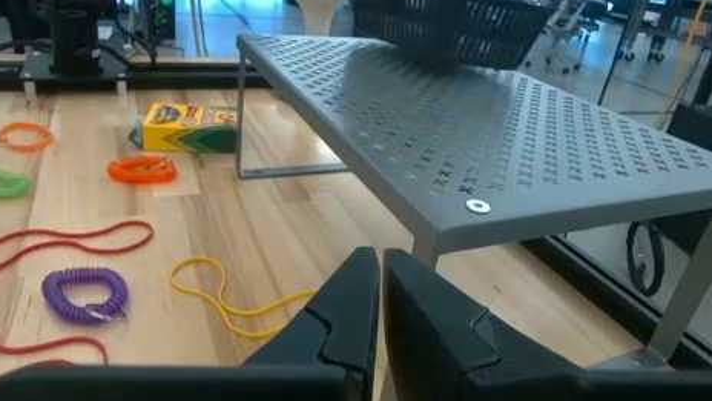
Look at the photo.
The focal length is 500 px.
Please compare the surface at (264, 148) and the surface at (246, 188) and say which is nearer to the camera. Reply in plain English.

The surface at (246, 188) sits closer.

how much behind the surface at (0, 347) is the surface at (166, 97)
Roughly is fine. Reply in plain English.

by 39 centimetres

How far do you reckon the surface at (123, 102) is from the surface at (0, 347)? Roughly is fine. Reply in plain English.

Just about 42 centimetres.

